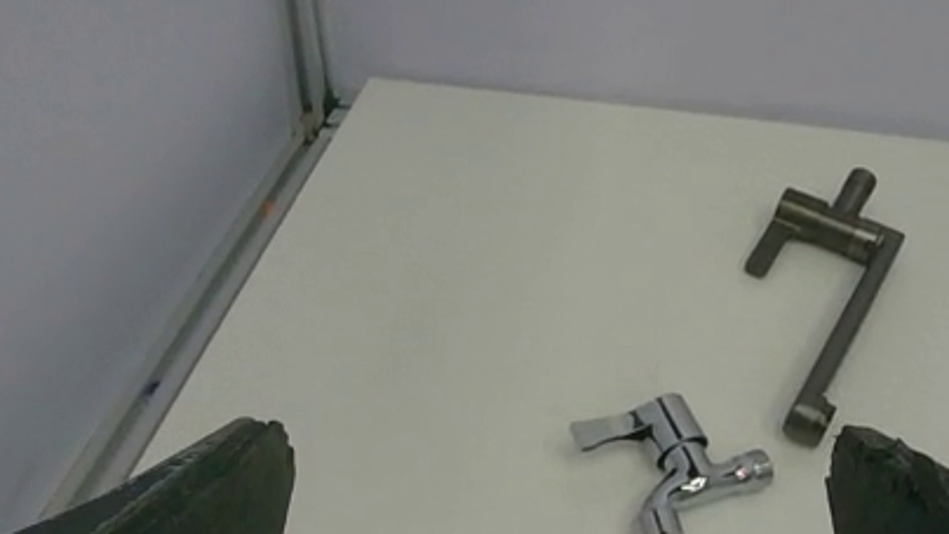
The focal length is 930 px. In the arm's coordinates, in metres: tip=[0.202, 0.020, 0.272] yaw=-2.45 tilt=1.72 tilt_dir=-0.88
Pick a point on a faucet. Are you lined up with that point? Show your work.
Faucet: at (663, 422)
Going straight down, the gripper lands: below the image
Error right in the image ~ 0.061 m
Error up in the image ~ 0.218 m
Image right, in the arm's axes = (cos(yaw), sin(yaw)) = (cos(-2.45), sin(-2.45)) = (-0.770, -0.638)
Image up, in the arm's axes = (-sin(yaw), cos(yaw)) = (0.638, -0.770)
Move = error right * image right + error up * image up = 0.061 * (-0.770, -0.638) + 0.218 * (0.638, -0.770) = (0.092, -0.207) m
New position = tip + move = (0.202, 0.020) + (0.092, -0.207) = (0.294, -0.187) m
Length of the move = sqrt(0.092**2 + (-0.207)**2) = 0.227 m
Lined up (within 0.02 m)? 0.227 >= 0.02, so no
